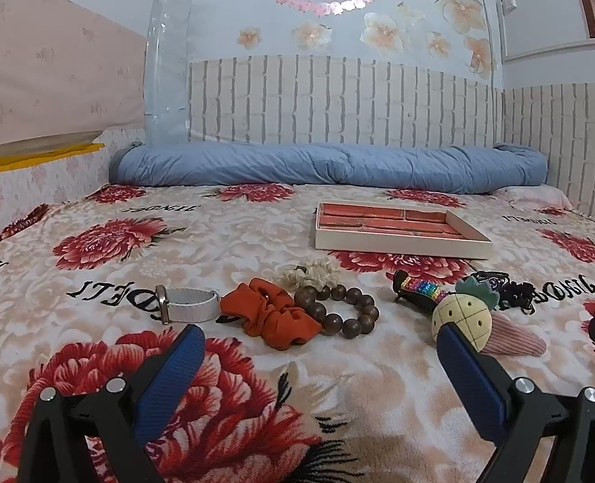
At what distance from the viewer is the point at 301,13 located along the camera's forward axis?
1128 millimetres

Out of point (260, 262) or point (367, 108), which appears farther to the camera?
point (367, 108)

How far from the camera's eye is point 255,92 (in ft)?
4.25

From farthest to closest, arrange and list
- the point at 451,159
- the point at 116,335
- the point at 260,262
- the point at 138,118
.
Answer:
1. the point at 138,118
2. the point at 451,159
3. the point at 260,262
4. the point at 116,335

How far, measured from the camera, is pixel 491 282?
1.043ft

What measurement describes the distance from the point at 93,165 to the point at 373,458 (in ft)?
4.05

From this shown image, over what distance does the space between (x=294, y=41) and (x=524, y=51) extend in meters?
1.31

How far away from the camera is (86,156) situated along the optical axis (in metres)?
0.84

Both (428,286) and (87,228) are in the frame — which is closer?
(428,286)

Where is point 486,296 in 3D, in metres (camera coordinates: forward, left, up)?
(0.214, -0.173, -0.050)

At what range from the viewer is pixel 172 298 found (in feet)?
1.02

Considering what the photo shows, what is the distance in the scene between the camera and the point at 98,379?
0.17 metres

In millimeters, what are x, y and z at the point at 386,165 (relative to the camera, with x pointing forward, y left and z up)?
(1012, -334, 294)

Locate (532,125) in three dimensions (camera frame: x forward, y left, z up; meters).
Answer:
(1.022, -1.237, 0.641)

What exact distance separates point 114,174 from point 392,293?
1.18 meters

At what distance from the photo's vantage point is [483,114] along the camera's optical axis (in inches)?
50.50

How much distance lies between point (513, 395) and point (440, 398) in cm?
14.6

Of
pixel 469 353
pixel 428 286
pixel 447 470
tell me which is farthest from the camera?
pixel 428 286

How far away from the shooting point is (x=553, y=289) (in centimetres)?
30.9

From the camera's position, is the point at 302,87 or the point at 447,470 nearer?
the point at 447,470

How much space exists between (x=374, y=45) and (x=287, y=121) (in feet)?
2.09

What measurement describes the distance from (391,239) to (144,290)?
14.83 inches

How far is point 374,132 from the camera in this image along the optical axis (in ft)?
4.48
